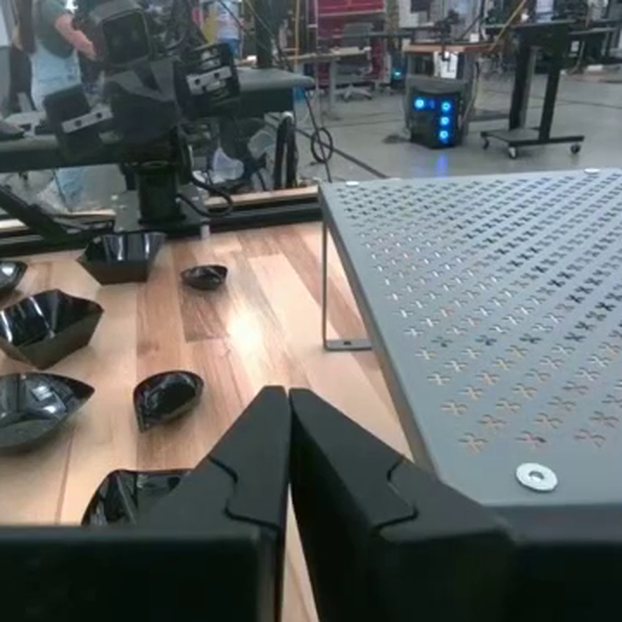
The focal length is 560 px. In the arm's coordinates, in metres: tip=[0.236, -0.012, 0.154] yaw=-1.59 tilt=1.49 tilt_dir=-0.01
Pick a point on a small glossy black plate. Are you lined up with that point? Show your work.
Small glossy black plate: at (170, 391)
Going straight down, the gripper lands at: (293, 560)
Offset right in the image ≈ -0.069 m
Offset up in the image ≈ 0.254 m
Image right, in the arm's axes = (cos(yaw), sin(yaw)) = (cos(-1.59), sin(-1.59)) = (-0.019, -1.000)
Image up, in the arm's axes = (-sin(yaw), cos(yaw)) = (1.000, -0.019)
Move = offset right × image right + offset up × image up = -0.069 × (-0.019, -1.000) + 0.254 × (1.000, -0.019) = (0.255, 0.064) m
Target = tip + move = (0.236, -0.012) + (0.255, 0.064) = (0.491, 0.052) m
Length of the move = √(0.255² + 0.064²) = 0.263 m
Lined up (within 0.02 m)? 0.263 ≥ 0.02, so no
